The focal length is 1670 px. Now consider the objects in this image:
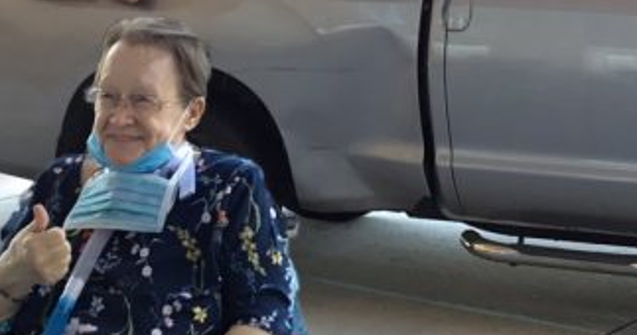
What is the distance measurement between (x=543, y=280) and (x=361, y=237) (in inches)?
40.3

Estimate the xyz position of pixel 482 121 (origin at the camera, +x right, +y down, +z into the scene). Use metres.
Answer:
(0.56, -0.16, 5.69)

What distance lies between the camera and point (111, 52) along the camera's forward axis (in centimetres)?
319

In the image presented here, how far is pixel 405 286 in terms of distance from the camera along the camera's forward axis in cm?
658

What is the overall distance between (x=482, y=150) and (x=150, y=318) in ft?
9.21

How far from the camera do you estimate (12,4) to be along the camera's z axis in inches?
250

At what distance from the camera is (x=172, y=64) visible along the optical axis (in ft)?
10.4

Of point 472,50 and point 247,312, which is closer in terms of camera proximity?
point 247,312

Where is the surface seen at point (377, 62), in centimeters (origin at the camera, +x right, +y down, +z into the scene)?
(21, -37, 584)

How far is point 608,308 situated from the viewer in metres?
6.24

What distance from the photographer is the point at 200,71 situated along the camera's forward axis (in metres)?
3.22

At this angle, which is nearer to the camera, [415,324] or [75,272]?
[75,272]

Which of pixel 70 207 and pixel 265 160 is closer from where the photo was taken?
pixel 70 207

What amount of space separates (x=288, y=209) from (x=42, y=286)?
3406 millimetres

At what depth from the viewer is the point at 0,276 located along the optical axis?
3.02m

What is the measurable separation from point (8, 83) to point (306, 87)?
121 cm

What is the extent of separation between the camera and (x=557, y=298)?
6.38 meters

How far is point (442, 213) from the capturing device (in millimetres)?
5976

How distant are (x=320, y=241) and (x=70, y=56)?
1591 mm

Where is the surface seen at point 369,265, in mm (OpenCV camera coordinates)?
(212, 404, 6921)

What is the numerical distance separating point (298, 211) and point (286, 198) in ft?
0.49
